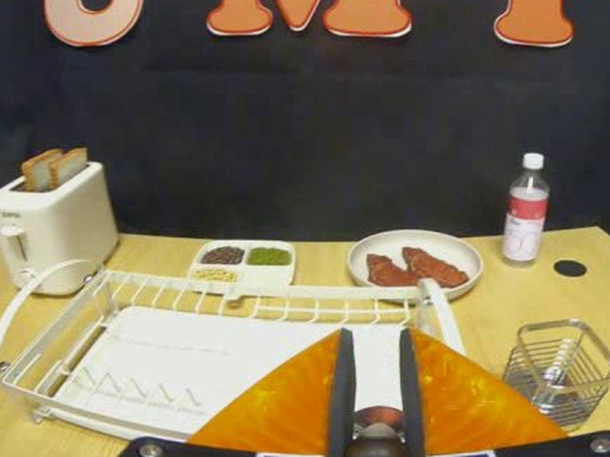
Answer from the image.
Distance from camera: which is greater, the bottle at pixel (526, 208) or the spoon at pixel (377, 452)? Answer in JSON.
Answer: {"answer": "bottle"}
Distance from camera: which is greater, the white dish rack at pixel (122, 345) or the divided dish at pixel (241, 264)? Answer in JSON.
Answer: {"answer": "divided dish"}
Distance from camera: which is greater, the toaster at pixel (52, 225) or the orange plate at pixel (291, 407)? Answer in JSON.
Answer: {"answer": "toaster"}
Distance from camera: which is greater, the spot at (567, 179) or the spot at (20, 276)? Answer in JSON.
Answer: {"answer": "spot at (567, 179)"}
Distance from camera: which is greater, the spot at (248, 306) or the spot at (151, 116)? Answer in JSON.
Answer: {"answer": "spot at (151, 116)"}
